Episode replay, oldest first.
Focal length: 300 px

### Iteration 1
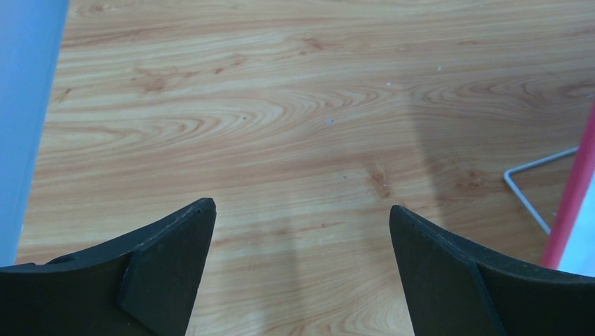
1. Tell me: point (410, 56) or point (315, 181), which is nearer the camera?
Point (315, 181).
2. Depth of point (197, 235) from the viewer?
Approx. 0.126 meters.

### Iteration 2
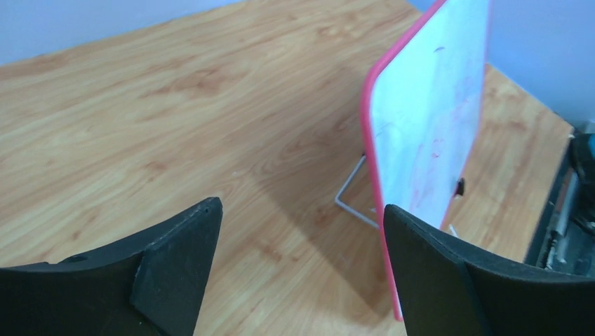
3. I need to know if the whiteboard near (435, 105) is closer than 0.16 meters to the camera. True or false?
False.
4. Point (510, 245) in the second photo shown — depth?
Approx. 0.483 meters.

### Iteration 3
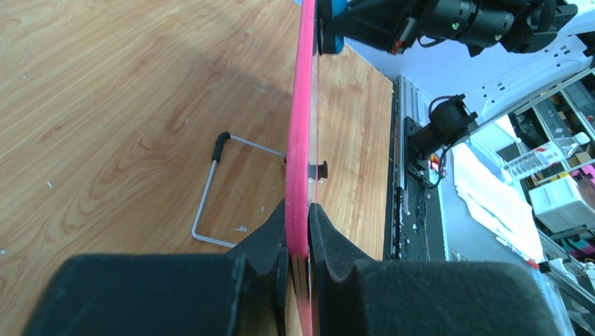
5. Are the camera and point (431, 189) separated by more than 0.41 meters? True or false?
True.
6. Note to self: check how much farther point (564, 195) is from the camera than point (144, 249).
Approx. 2.774 meters.
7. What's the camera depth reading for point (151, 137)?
Approx. 0.353 meters.
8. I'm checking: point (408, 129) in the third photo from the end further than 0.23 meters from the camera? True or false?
True.

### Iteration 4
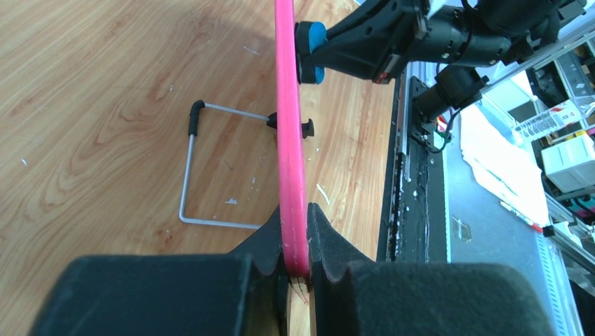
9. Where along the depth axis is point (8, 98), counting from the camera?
Approx. 0.275 meters.
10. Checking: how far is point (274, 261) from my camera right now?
Approx. 0.077 meters.
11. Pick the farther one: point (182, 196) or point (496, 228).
Point (496, 228).
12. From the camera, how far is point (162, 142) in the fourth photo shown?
Approx. 0.336 meters.

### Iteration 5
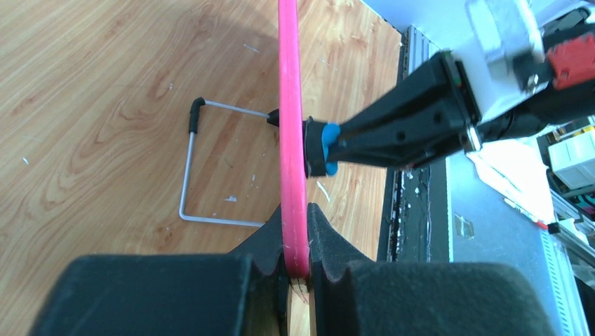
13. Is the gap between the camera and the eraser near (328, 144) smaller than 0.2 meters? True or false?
False.
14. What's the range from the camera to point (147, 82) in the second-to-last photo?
Approx. 0.356 meters.
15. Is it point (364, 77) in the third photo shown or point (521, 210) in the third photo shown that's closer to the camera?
Point (364, 77) in the third photo shown.
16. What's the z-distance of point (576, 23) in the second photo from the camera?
Approx. 0.710 meters.
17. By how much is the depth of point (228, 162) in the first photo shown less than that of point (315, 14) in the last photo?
0.314 meters.
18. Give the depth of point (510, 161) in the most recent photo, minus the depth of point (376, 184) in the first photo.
0.523 meters.
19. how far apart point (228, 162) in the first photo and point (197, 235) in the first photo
Approx. 0.171 meters.
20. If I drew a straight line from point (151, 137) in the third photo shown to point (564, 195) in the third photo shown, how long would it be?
Approx. 3.952 meters.
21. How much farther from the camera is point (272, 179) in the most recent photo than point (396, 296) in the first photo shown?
0.148 meters.
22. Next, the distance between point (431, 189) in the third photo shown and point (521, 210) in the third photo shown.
Approx. 0.458 meters.
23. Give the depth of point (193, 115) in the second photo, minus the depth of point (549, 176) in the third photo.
-2.964 meters.
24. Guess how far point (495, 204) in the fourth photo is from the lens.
Approx. 0.700 meters.
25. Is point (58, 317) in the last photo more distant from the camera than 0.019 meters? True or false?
True.
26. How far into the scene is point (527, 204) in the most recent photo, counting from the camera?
Approx. 0.749 meters.
